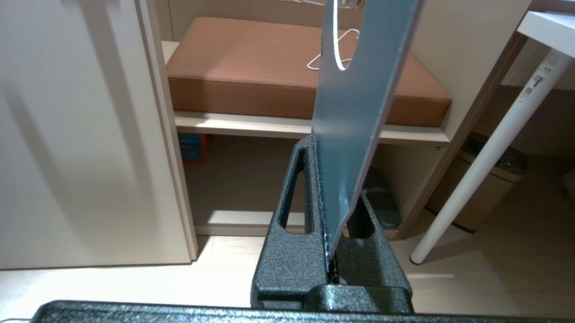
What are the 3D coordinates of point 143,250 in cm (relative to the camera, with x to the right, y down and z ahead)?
(-38.3, 23.6, 77.1)

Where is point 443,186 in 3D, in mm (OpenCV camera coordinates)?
(531, 83, 965)

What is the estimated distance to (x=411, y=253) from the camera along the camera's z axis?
2.974 feet

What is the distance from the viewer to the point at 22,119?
49.7 cm

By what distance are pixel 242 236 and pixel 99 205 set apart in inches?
16.61

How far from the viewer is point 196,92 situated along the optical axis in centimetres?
64.6

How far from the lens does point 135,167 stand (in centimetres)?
58.6

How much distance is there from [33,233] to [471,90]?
1.06m

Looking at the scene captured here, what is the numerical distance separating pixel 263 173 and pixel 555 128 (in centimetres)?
136.5

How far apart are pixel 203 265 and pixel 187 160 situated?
15.24 inches

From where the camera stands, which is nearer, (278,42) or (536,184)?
(278,42)

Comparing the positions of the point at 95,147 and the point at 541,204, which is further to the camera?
the point at 541,204

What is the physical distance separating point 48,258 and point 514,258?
4.621 ft

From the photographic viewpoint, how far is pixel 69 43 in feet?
1.41

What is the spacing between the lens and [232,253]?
2.878ft

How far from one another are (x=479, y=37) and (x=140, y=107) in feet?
2.29

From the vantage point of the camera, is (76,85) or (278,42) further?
(278,42)

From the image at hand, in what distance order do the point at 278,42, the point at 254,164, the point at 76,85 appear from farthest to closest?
the point at 254,164 > the point at 278,42 > the point at 76,85

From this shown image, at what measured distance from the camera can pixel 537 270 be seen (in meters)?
0.92

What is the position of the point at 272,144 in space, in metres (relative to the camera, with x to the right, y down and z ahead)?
(-0.055, -0.072, 1.163)

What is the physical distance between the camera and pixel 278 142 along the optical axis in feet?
3.83

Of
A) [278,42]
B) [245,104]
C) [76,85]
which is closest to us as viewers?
[76,85]

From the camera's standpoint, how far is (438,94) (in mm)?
688
